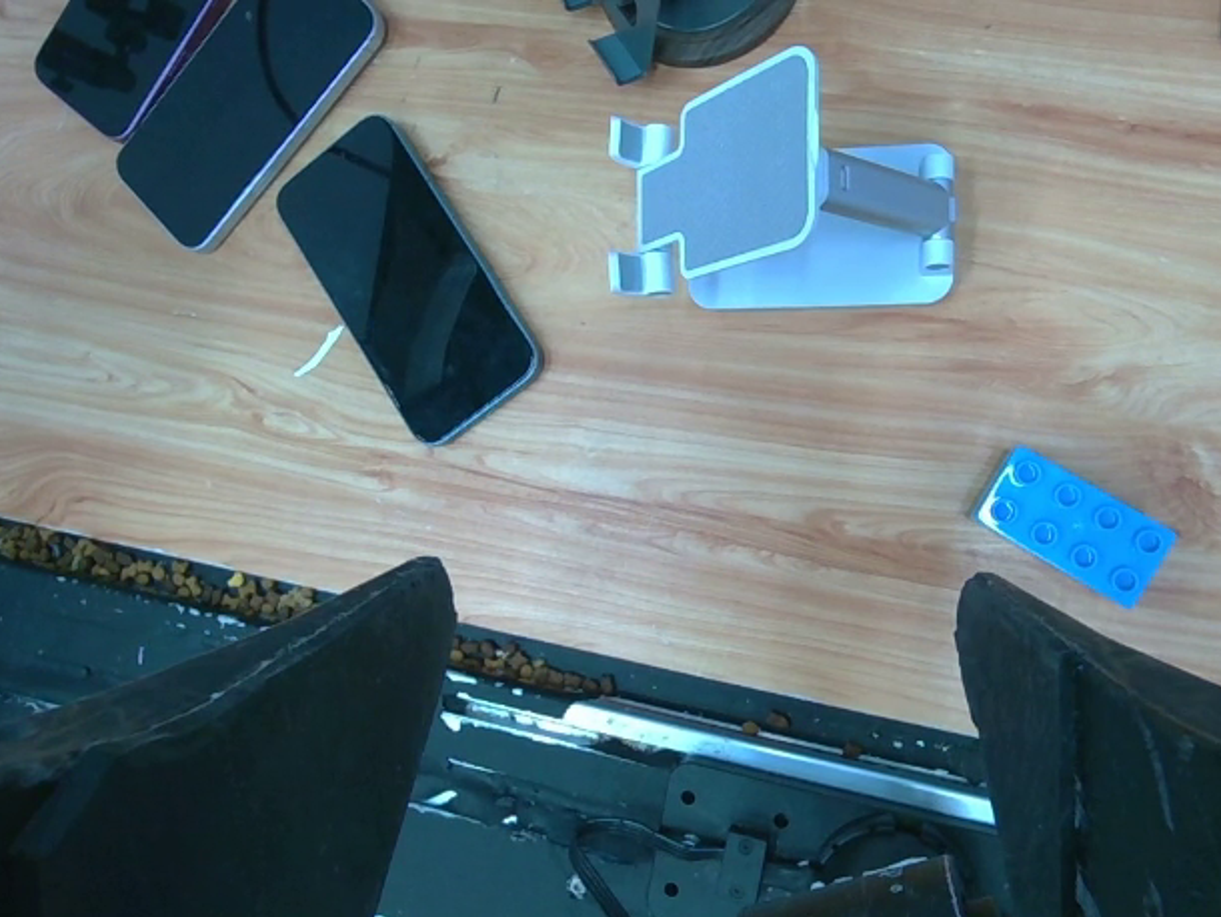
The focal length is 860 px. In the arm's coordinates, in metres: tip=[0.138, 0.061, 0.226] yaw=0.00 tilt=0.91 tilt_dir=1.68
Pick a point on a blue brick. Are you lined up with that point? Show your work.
Blue brick: at (1093, 535)
Going straight down, the gripper lands at: (800, 532)
Gap right in the picture ~ 0.108 m
Gap up in the picture ~ 0.000 m
Picture right, in the arm's axes = (cos(yaw), sin(yaw)) = (cos(0.00), sin(0.00)) = (1.000, 0.000)
Picture up, in the arm's axes = (-sin(yaw), cos(yaw)) = (0.000, 1.000)
Move = gap right * picture right + gap up * picture up = 0.108 * (1.000, 0.000) + 0.000 * (0.000, 1.000) = (0.108, 0.000) m
New position = tip + move = (0.138, 0.061) + (0.108, 0.000) = (0.246, 0.061) m
Length of the move = sqrt(0.108**2 + 0.000**2) = 0.108 m
Lined up (within 0.02 m)? 0.108 >= 0.02, so no
